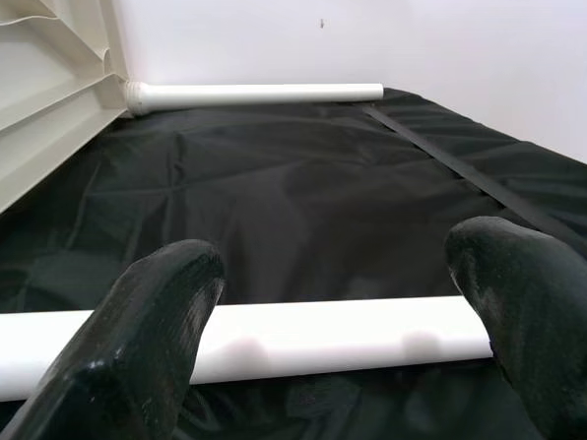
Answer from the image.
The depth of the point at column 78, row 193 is 275 millimetres.
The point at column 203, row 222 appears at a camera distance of 241 millimetres.
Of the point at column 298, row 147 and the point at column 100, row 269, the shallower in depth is the point at column 100, row 269.
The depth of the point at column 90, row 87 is 443 millimetres.
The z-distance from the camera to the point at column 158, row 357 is 65 millimetres.
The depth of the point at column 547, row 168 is 323 millimetres.
